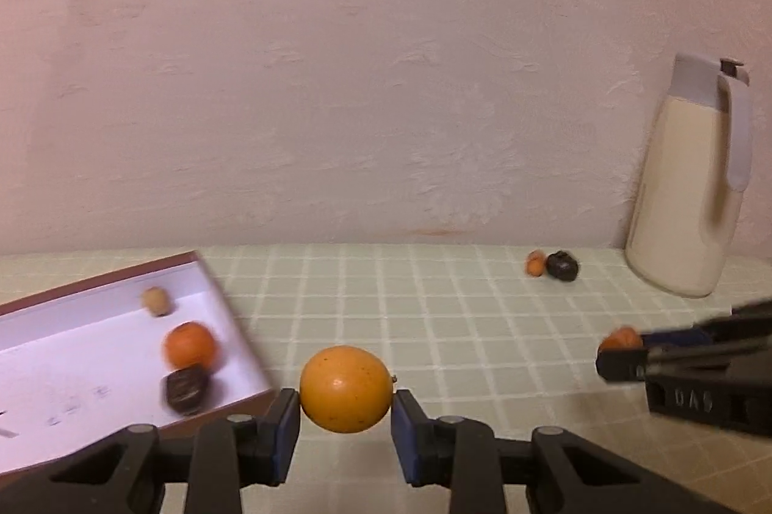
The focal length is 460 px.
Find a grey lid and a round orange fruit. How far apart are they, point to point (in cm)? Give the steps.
Grey lid: at (695, 81), depth ≈ 33.1 cm
Round orange fruit: at (346, 397), depth ≈ 14.4 cm
Offset in the image plane ≈ 44.0 cm
Depth offset = 33.1 - 14.4 = 18.7 cm
Distance = √(offset in the image plane² + depth offset²) = √(44.0² + 18.7²) = 47.8 cm
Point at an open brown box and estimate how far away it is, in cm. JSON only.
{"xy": [94, 356], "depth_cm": 33.8}
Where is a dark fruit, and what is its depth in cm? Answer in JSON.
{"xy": [186, 389], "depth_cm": 28.0}
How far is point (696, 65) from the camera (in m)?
0.323
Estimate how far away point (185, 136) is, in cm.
47.1
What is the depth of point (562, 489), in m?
0.069
